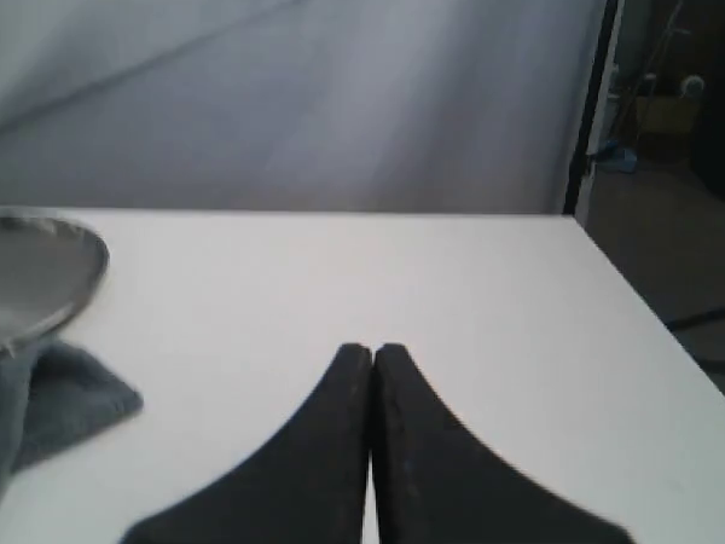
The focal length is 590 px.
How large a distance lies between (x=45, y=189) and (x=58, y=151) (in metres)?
0.080

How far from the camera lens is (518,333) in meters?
0.514

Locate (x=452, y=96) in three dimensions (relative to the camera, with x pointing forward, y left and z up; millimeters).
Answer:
(1087, -166, 324)

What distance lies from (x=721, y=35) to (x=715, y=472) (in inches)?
136.38

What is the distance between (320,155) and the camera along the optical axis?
3.700 ft

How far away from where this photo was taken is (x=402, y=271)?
0.598 metres

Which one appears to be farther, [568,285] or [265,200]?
[265,200]

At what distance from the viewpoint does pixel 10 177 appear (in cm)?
110.5

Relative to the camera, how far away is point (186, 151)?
1108 millimetres

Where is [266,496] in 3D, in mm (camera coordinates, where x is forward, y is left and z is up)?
(64, 10, -23)

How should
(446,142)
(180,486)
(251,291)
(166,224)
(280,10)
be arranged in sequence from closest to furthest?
(180,486), (251,291), (166,224), (280,10), (446,142)

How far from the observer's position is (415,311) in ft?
1.759

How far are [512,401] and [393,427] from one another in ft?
1.234

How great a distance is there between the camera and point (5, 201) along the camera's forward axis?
112.4 cm

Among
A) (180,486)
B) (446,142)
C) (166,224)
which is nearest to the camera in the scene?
(180,486)

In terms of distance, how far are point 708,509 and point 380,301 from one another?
0.949 feet

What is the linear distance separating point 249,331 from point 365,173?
69.9cm

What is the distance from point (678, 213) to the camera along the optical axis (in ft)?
8.725

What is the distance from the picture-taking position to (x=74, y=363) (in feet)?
1.374

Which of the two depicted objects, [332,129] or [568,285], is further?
[332,129]

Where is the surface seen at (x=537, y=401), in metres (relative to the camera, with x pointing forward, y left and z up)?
(0.439, -0.127, -0.095)

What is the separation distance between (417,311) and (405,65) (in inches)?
25.99

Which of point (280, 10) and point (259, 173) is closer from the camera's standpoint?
point (280, 10)
